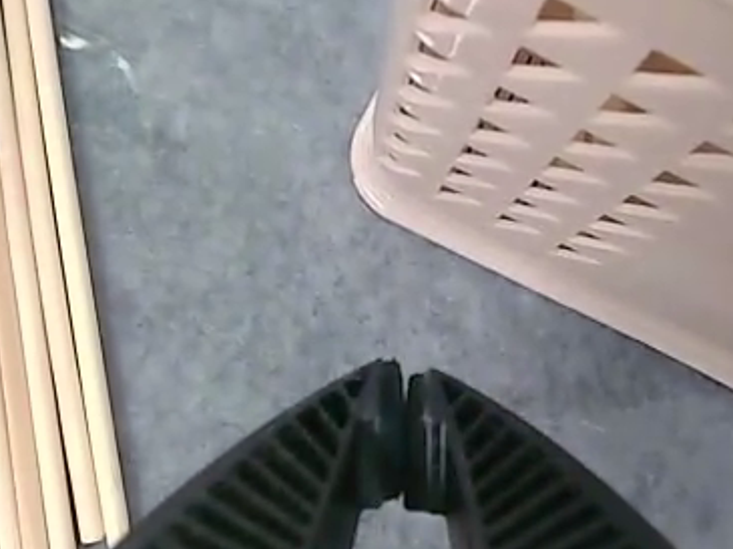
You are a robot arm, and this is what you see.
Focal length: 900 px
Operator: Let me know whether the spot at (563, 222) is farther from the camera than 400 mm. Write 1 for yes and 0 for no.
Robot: 0
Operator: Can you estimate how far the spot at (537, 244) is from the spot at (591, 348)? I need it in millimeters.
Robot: 43 mm
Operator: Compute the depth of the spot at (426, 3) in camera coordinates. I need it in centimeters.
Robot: 13.8 cm
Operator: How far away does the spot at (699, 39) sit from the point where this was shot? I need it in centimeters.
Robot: 10.8 cm
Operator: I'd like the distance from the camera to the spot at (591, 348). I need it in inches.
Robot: 9.6 in
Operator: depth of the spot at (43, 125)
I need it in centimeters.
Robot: 24.3 cm
